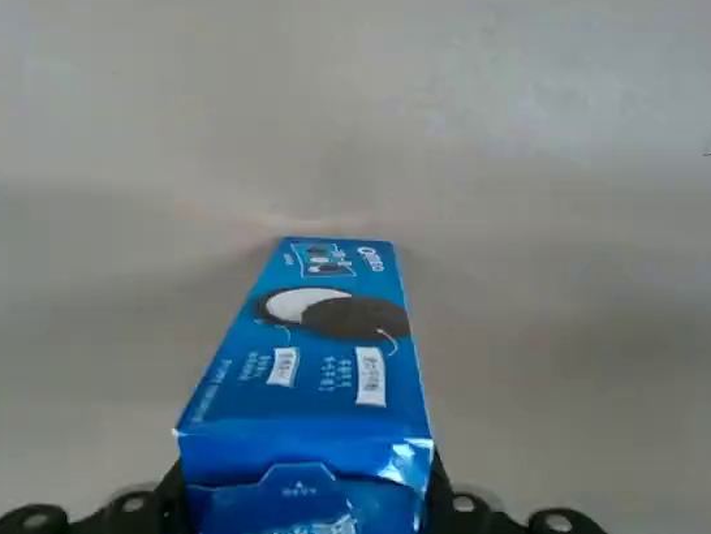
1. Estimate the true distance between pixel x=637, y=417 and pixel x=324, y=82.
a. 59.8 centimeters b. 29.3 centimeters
b. 29.3 centimeters
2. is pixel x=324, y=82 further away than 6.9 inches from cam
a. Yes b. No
a. Yes
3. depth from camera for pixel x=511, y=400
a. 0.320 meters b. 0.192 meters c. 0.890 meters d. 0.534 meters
a. 0.320 meters
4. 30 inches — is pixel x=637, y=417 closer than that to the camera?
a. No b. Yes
b. Yes
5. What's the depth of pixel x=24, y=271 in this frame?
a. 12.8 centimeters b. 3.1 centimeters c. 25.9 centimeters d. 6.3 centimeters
c. 25.9 centimeters
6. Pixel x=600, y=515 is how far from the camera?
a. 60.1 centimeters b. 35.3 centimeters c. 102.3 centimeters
b. 35.3 centimeters
